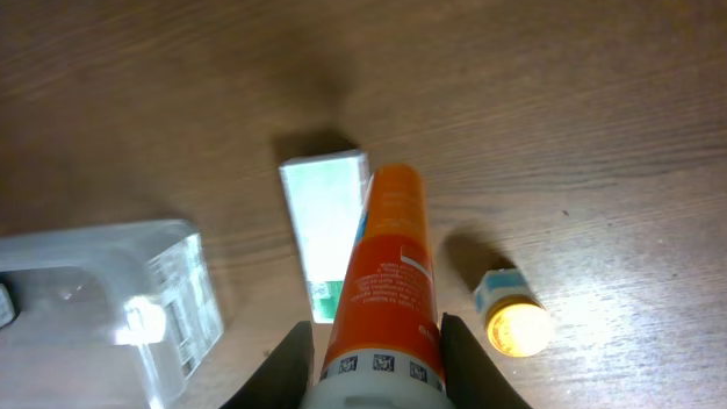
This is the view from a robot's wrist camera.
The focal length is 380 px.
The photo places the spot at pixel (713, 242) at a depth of 25.4 centimeters.
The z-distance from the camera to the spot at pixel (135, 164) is 29.8 centimeters.
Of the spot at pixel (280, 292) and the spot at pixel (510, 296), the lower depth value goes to the spot at pixel (510, 296).
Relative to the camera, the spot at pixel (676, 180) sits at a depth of 24.7 centimeters.
